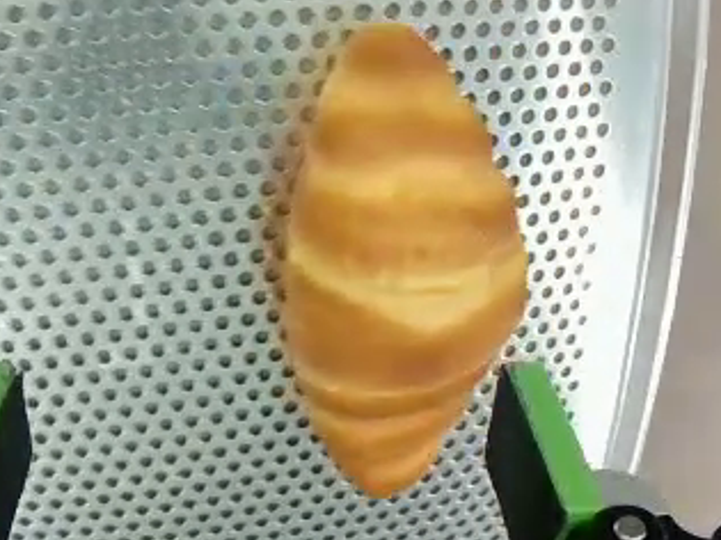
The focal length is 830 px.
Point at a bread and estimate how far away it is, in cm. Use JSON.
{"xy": [399, 248], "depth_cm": 20.3}
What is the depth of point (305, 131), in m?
0.236
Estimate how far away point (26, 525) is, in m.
0.260
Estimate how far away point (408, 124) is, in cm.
20.4
